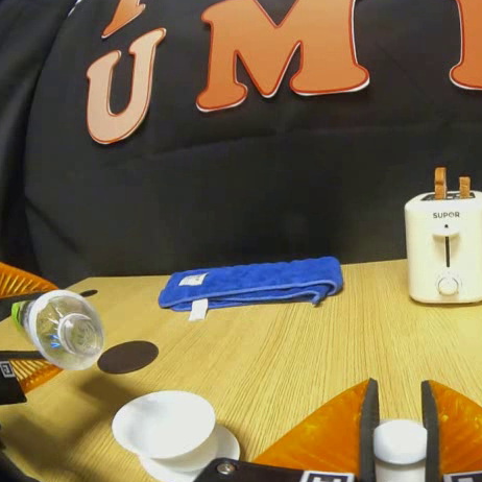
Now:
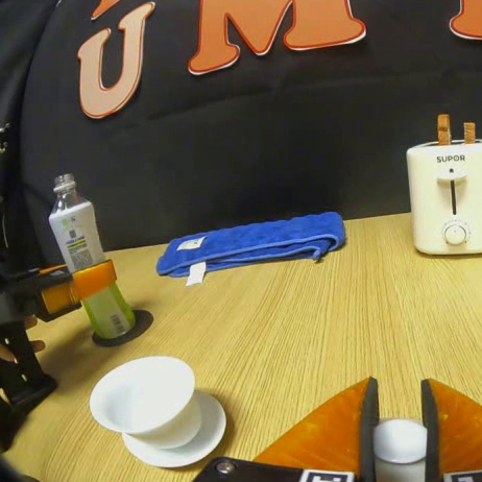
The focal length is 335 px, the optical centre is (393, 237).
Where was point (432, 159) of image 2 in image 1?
[428, 214]
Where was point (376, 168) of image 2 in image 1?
[373, 216]
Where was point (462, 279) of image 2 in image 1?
[454, 326]
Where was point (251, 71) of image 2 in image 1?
[258, 113]
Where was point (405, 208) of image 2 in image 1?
[401, 257]
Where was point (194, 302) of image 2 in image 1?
[198, 337]
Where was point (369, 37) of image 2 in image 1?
[372, 85]
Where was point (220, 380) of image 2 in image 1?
[230, 412]
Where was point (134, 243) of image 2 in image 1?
[135, 272]
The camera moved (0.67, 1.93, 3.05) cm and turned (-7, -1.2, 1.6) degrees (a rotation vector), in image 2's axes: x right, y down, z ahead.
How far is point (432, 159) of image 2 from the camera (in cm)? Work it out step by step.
In image 1: (428, 214)
Lens distortion: too large to triangulate
Depth by eye ≈ 41.8 cm
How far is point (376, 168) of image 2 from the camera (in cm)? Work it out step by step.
In image 1: (373, 216)
Lens distortion: too large to triangulate
Depth by eye ≈ 65.0 cm
